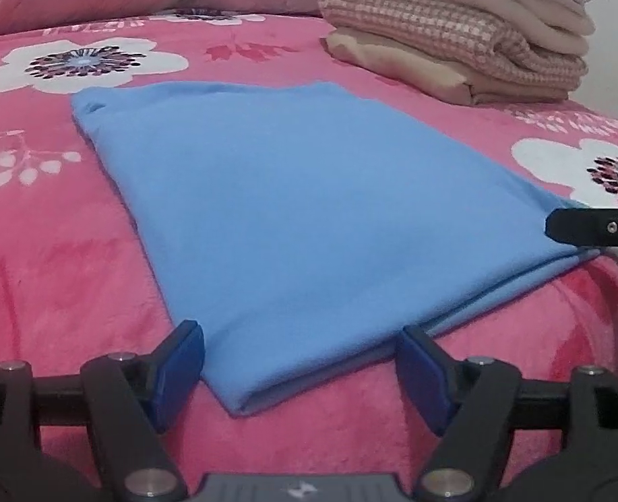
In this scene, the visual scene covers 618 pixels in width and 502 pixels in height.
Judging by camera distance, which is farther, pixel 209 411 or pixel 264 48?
pixel 264 48

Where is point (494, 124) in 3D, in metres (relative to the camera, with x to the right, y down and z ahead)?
(0.173, -0.116, 0.434)

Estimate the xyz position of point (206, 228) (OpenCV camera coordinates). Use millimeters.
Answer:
(-41, -9, 199)

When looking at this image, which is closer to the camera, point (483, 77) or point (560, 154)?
point (560, 154)

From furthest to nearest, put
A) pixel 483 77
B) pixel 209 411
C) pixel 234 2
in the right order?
pixel 234 2 > pixel 483 77 > pixel 209 411

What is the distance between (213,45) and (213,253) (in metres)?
0.513

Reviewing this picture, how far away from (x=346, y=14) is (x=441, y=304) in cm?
54.2

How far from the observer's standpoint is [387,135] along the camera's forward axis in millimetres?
290

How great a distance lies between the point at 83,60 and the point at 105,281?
42.8 cm

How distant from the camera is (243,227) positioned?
0.202m

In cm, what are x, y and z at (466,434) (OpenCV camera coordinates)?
(2.5, 3.0, 7.5)

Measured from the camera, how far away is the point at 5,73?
44.0cm

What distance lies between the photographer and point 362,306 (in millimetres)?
171

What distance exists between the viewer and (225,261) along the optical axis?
0.605 feet

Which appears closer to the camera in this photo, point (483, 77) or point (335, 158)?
point (335, 158)

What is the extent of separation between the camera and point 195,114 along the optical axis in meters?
0.288

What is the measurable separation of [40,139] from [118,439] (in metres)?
0.280

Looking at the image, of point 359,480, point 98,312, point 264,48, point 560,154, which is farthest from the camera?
point 264,48

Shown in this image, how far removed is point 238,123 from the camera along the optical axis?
27.9 centimetres

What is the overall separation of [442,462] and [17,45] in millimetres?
680

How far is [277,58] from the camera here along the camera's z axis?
59.6 cm

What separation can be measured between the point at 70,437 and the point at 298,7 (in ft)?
3.313

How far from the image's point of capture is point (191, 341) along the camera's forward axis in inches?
5.31
